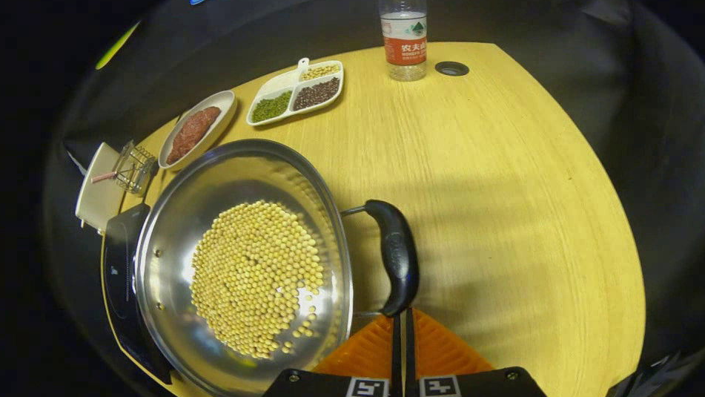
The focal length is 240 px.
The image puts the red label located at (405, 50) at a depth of 26.0 cm.
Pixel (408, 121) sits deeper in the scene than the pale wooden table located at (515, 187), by 7.7 cm.
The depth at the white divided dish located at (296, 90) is 34.8 cm.
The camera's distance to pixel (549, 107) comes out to 22.4 cm.
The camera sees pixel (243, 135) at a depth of 35.1 cm.
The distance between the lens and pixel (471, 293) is 15.6 cm.
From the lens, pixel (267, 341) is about 17.4 cm away.
